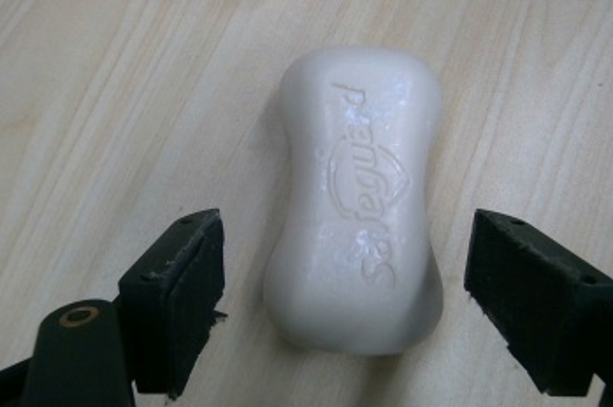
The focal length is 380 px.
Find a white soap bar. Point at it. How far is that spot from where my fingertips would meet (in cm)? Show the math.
Where the fingertips would meet: at (345, 236), depth ≈ 11.4 cm
White soap bar: at (353, 199), depth ≈ 10.5 cm
Forward = object depth - fingertip depth = 10.5 - 11.4 = -0.9 cm
Right of the fingertips ≈ 0.2 cm
Down from the fingertips ≈ -1.1 cm
Straight-line distance = sqrt(forward^2 + right^2 + down^2) = sqrt((-0.9)^2 + 0.2^2 + (-1.1)^2) = 1.4 cm
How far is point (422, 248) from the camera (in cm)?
10.5
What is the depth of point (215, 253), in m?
0.090
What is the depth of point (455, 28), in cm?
14.8
